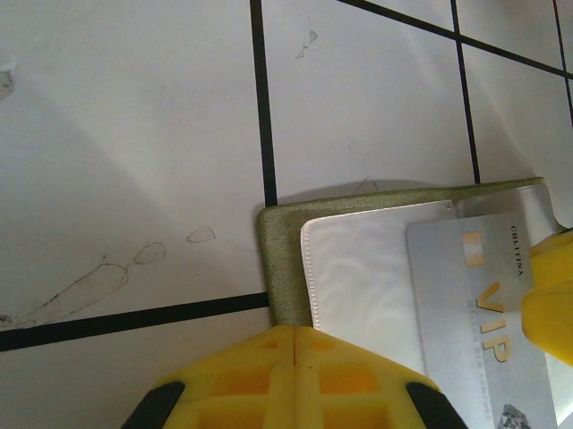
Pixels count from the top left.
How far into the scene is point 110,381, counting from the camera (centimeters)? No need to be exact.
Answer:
8
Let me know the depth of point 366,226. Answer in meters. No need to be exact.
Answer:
0.11
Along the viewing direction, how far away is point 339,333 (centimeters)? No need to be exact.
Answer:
10
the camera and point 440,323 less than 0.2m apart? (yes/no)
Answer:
Yes
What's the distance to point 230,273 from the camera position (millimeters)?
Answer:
92
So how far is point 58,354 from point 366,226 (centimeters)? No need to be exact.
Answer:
8
